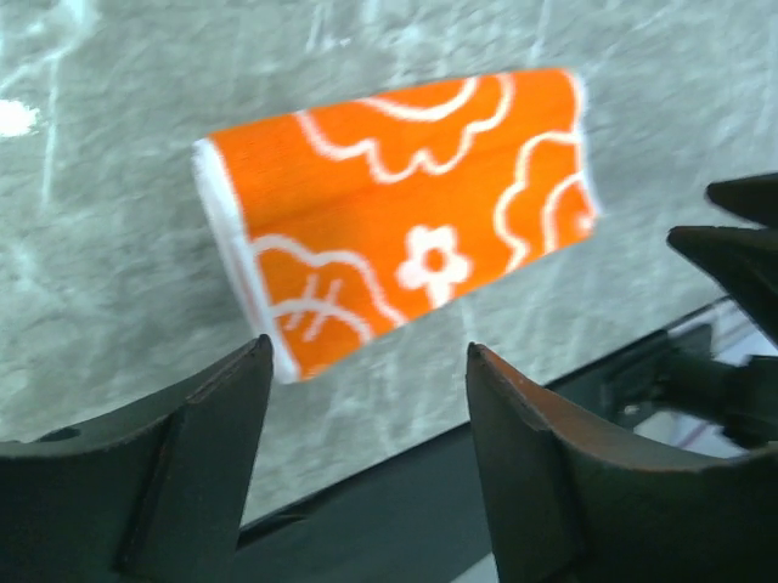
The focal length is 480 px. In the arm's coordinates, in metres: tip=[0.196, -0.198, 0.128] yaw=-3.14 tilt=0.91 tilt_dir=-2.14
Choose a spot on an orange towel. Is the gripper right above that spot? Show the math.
Orange towel: at (360, 213)
Going straight down, the gripper lands at: (267, 307)
Offset right in the picture ~ 0.056 m
Offset up in the picture ~ 0.044 m
Picture right, in the arm's axes = (cos(yaw), sin(yaw)) = (cos(-3.14), sin(-3.14)) = (-1.000, -0.002)
Picture up, in the arm's axes = (-sin(yaw), cos(yaw)) = (0.002, -1.000)
Move = offset right * picture right + offset up * picture up = 0.056 * (-1.000, -0.002) + 0.044 * (0.002, -1.000) = (-0.056, -0.044) m
Goal = tip + move = (0.196, -0.198) + (-0.056, -0.044) = (0.140, -0.242) m
Distance to move = sqrt((-0.056)**2 + (-0.044)**2) = 0.071 m
Lined up (within 0.02 m)? 0.071 >= 0.02, so no
